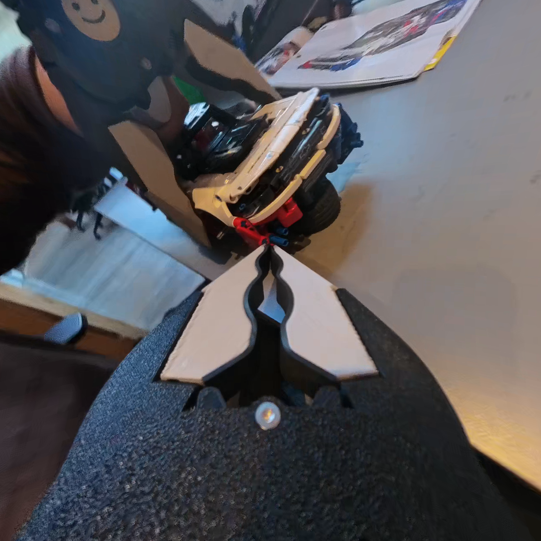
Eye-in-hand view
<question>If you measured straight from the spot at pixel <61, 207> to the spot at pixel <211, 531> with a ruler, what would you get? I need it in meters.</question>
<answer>Roughly 0.359 meters</answer>
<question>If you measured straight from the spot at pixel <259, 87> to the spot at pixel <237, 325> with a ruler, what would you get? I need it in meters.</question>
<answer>Roughly 0.195 meters</answer>
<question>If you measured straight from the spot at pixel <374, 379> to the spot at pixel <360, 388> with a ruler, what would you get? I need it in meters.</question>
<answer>Roughly 0.005 meters</answer>
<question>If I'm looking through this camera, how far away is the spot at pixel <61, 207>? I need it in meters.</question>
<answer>Roughly 0.274 meters</answer>
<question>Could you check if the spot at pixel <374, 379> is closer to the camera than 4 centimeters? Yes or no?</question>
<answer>No</answer>
